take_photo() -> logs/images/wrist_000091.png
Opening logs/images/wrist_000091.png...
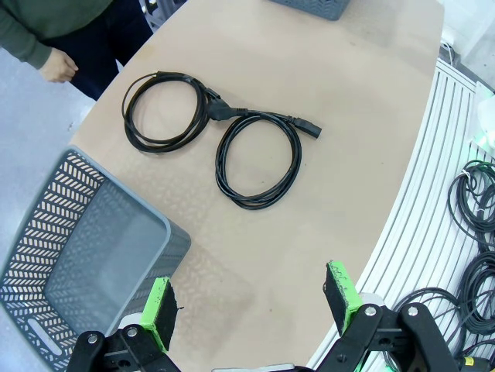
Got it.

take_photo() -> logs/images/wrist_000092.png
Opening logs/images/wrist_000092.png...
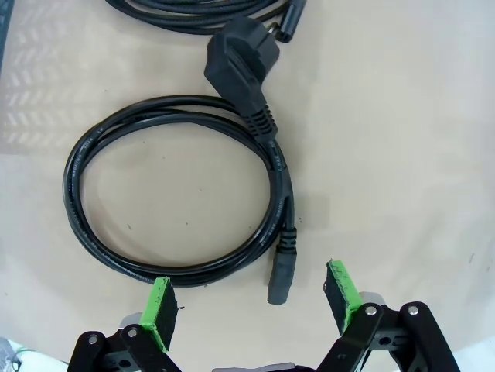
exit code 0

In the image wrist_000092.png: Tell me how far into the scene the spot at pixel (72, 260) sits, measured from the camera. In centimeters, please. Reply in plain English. 19.9 cm or so.
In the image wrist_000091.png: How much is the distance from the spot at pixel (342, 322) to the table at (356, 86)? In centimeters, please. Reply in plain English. That's roughly 47.9 cm.
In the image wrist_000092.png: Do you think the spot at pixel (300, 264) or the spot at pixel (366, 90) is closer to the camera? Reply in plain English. The spot at pixel (366, 90) is nearer.
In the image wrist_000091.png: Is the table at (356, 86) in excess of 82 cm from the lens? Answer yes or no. No
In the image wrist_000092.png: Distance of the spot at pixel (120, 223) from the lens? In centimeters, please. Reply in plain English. Estimated at 19.3 cm.
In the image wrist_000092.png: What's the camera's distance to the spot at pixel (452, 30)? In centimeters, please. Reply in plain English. I'd estimate 16.4 cm.
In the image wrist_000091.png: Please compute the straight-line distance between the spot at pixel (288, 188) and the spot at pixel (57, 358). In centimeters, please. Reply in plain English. Around 46.2 cm.
